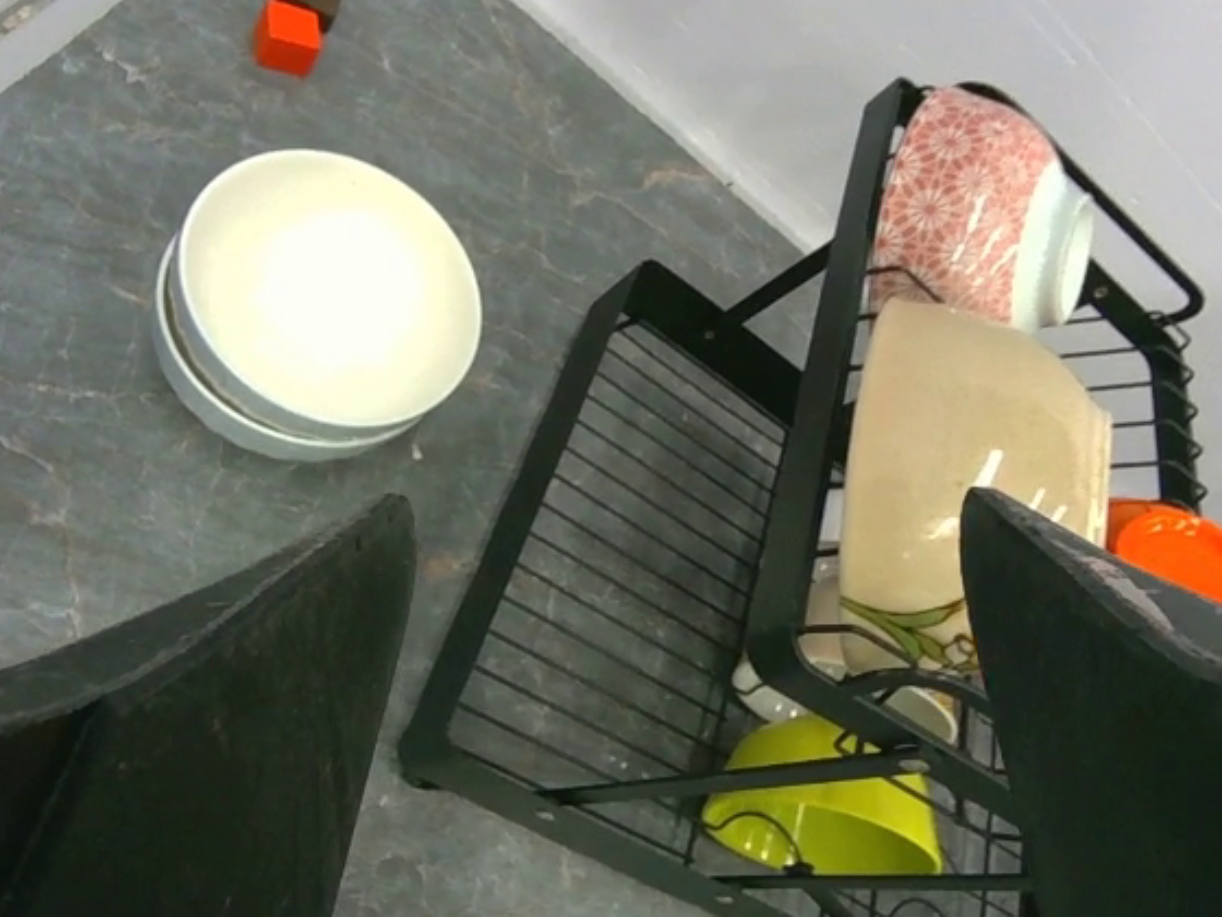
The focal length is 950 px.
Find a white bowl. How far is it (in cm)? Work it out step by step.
Position in the image: (324, 293)
Endpoints: (174, 266), (478, 326)
Apparent span = √((478 - 174)² + (326 - 266)²) = 310 px
Real span ≈ 11.4 cm
Distance = focal length × real span / apparent span = 950 × 11.4 / 310 = 34.9 cm
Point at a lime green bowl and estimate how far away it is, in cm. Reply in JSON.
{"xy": [889, 846], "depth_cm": 44.1}
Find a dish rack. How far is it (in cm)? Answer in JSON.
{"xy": [651, 555], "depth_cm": 52.7}
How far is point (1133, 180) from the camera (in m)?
0.65
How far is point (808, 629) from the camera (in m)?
0.24
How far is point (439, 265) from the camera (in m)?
0.40
